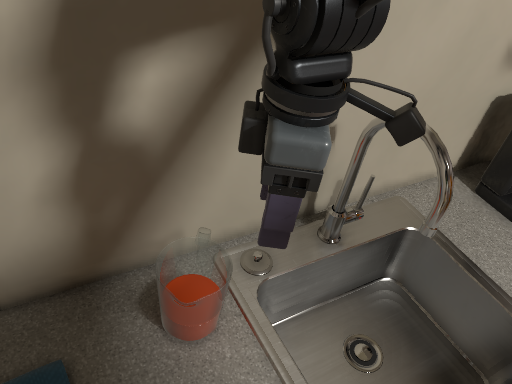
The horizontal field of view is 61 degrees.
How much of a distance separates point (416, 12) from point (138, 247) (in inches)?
25.43

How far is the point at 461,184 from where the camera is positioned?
1190 millimetres

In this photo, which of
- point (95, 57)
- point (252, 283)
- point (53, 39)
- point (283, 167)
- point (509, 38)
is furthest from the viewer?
point (509, 38)

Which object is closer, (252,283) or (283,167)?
(283,167)

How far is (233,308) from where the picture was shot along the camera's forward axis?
79.3 centimetres

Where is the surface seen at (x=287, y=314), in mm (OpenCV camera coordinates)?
(72, 278, 983)

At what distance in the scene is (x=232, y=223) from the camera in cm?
88.6

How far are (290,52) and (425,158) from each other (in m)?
0.903

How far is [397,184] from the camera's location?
112.4 centimetres

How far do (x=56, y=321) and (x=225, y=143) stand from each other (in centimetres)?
41.1

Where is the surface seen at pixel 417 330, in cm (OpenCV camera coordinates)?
(38.0, 32.6, 101.7)

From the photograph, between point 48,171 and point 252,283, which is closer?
point 48,171

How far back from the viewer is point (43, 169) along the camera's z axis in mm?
596

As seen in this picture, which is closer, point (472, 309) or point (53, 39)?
point (53, 39)

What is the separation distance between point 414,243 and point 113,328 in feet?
2.317

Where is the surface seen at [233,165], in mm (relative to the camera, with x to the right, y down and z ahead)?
(-40, -48, 776)

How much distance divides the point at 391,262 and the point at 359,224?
16.5 cm

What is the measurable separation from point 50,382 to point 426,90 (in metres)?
0.875

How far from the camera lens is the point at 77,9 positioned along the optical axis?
19.18 inches

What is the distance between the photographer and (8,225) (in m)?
0.627

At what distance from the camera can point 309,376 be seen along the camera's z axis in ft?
2.936

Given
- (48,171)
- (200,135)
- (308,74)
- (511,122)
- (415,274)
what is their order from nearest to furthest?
(308,74) → (48,171) → (200,135) → (415,274) → (511,122)

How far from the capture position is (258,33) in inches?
24.55
